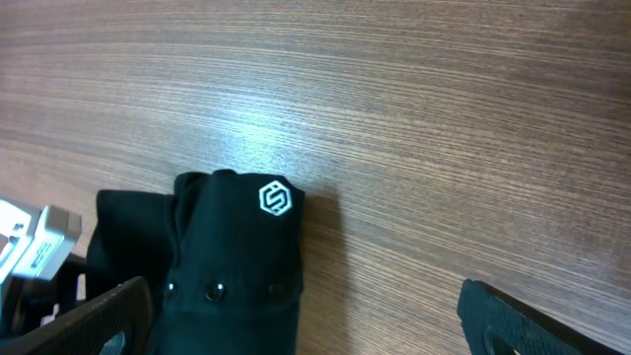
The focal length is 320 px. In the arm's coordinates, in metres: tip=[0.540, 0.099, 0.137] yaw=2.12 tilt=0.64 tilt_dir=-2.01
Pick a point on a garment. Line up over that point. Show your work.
Garment: pixel (238, 225)
Going straight down, the gripper lands at: (390, 243)
Offset right in the picture ≈ -0.085 m
Offset up in the picture ≈ 0.014 m
Picture right, in the arm's axes = (cos(yaw), sin(yaw)) = (cos(2.12), sin(2.12)) = (-0.522, 0.853)
Picture up, in the arm's axes = (-sin(yaw), cos(yaw)) = (-0.853, -0.522)
Move = offset right × picture right + offset up × picture up = -0.085 × (-0.522, 0.853) + 0.014 × (-0.853, -0.522) = (0.032, -0.080) m
Goal = tip + move = (0.540, 0.099) + (0.032, -0.080) = (0.572, 0.019) m
Distance to move = √(0.032² + (-0.080)²) = 0.086 m
Already lined up (within 0.02 m)? 0.086 ≥ 0.02, so no
